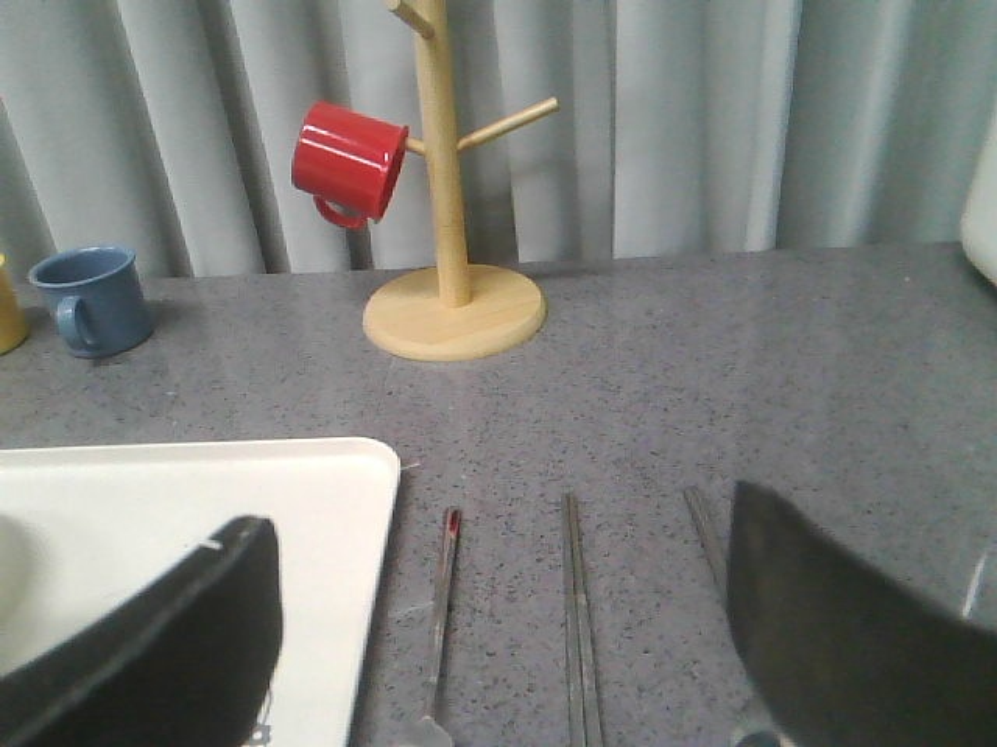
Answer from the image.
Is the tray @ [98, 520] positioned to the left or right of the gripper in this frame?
left

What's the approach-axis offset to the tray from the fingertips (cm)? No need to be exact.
around 28 centimetres

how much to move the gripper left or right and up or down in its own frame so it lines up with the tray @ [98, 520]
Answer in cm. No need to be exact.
left by 23 centimetres, then down by 17 centimetres

